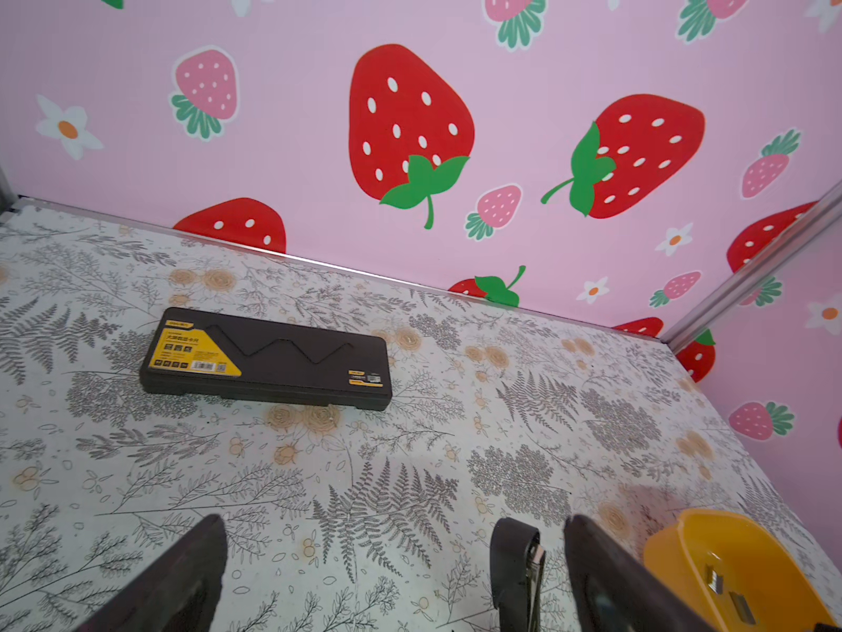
If the photo were rotated 180 degrees, which side would the yellow bin seen at <715, 556> end up on, left or right?
left
Which image direction, right or left, takes a centred tool toward the yellow bin seen at <715, 556>?
right
